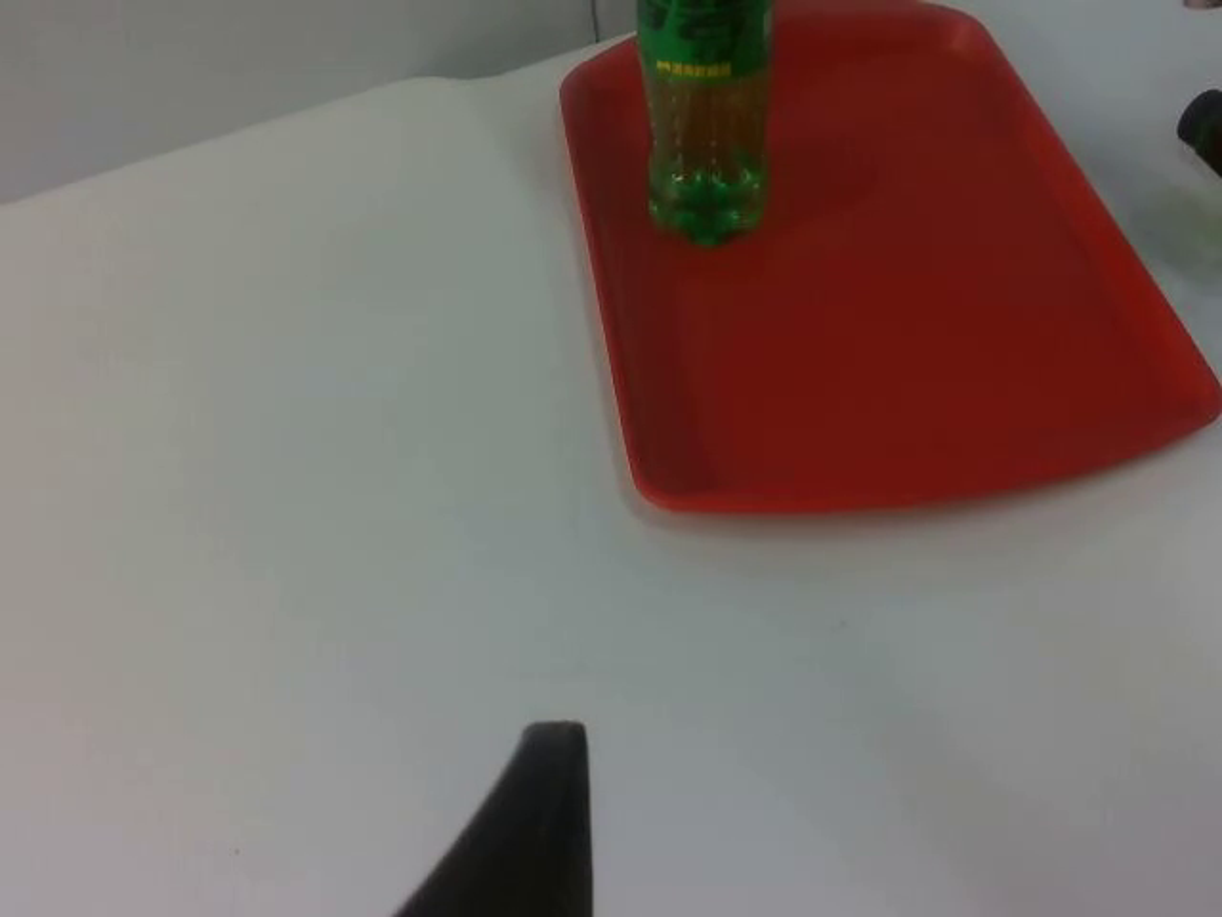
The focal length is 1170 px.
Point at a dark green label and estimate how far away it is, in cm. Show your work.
Location: (694, 39)
Edge pixels: (638, 40), (770, 40)
Size in the image = 770 − 638 = 132 px
Actual size ≈ 5.9 cm
Distance = focal length × actual size / size in the image = 1170 × 5.9 / 132 = 52.3 cm
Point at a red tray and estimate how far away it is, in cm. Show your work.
Location: (940, 325)
Edge pixels: (602, 302), (1103, 206)
Size in the image = √((1103 − 602)² + (302 − 206)²) = 510 px
Actual size ≈ 25.6 cm
Distance = focal length × actual size / size in the image = 1170 × 25.6 / 510 = 58.7 cm
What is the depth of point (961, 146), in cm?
64.9
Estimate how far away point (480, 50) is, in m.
0.754
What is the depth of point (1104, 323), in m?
0.552
